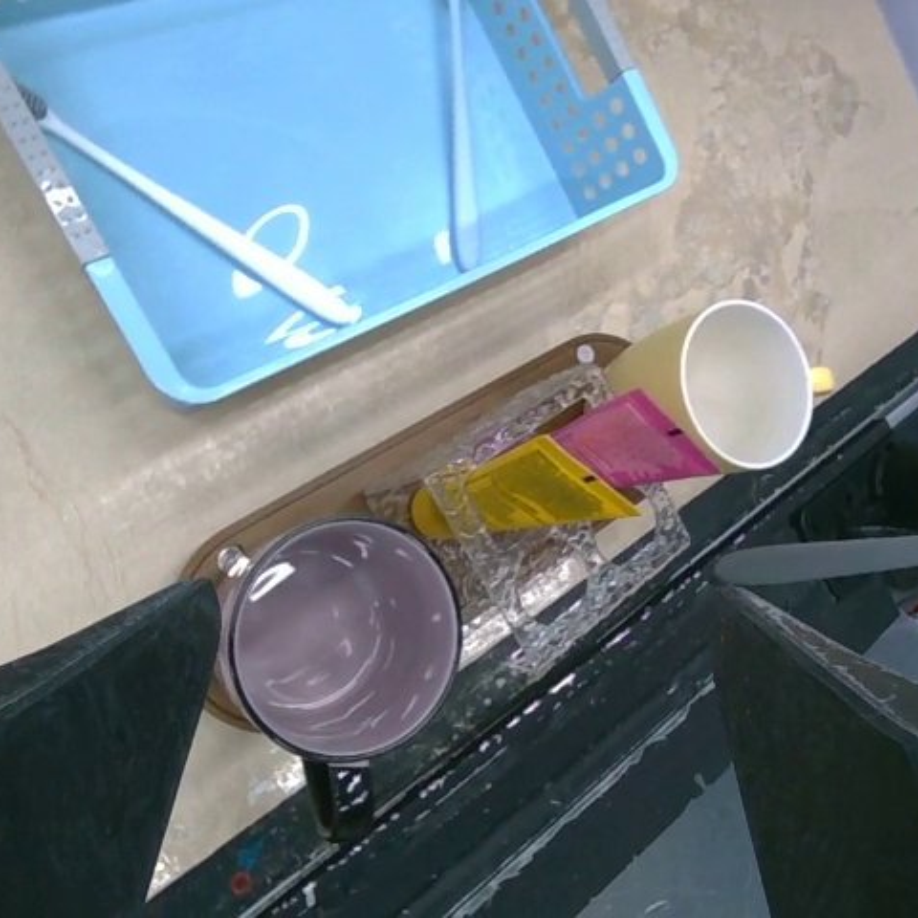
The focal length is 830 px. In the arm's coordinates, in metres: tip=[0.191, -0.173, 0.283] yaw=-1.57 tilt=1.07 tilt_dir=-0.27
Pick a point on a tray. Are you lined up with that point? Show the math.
Tray: pixel (268, 104)
Going straight down, the gripper lands at: (224, 600)
Gap right in the image ≈ 0.004 m
Gap up in the image ≈ 0.255 m
Image right, in the arm's axes = (cos(yaw), sin(yaw)) = (cos(-1.57), sin(-1.57)) = (0.001, -1.000)
Image up, in the arm's axes = (-sin(yaw), cos(yaw)) = (1.000, 0.001)
Move = gap right × image right + gap up × image up = 0.004 × (0.001, -1.000) + 0.255 × (1.000, 0.001) = (0.255, -0.004) m
New position = tip + move = (0.191, -0.173) + (0.255, -0.004) = (0.446, -0.177) m
Length of the move = √(0.255² + (-0.004)²) = 0.255 m
Lined up (within 0.02 m)? 0.255 ≥ 0.02, so no
